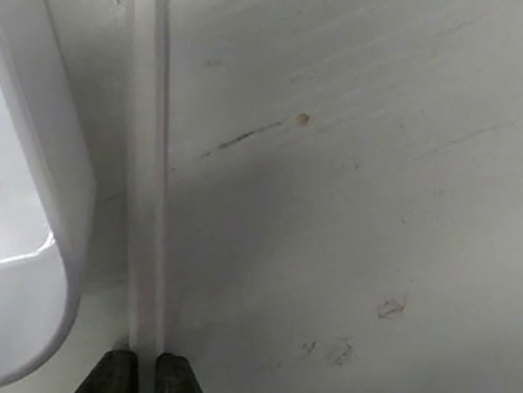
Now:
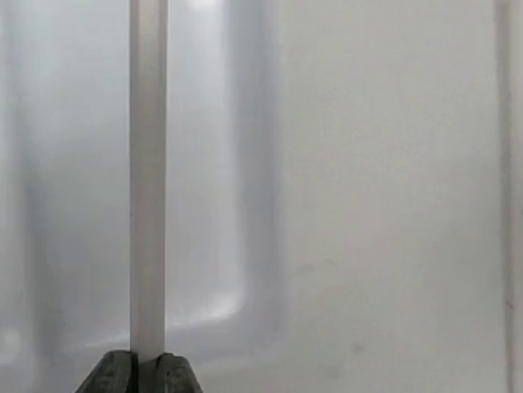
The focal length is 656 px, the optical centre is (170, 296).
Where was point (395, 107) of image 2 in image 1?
out of view
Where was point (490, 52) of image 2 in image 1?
out of view
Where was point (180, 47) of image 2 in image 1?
out of view
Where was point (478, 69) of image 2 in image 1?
out of view
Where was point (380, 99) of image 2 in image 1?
out of view
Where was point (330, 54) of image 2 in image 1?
out of view
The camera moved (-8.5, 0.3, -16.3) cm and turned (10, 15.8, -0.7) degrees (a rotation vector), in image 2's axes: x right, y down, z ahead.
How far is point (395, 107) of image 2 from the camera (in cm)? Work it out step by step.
Match in image 1: out of view, so can't triangulate
Estimated depth ≈ 27.9 cm
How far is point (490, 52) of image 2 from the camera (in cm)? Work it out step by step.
Match in image 1: out of view, so can't triangulate
Estimated depth ≈ 28.3 cm
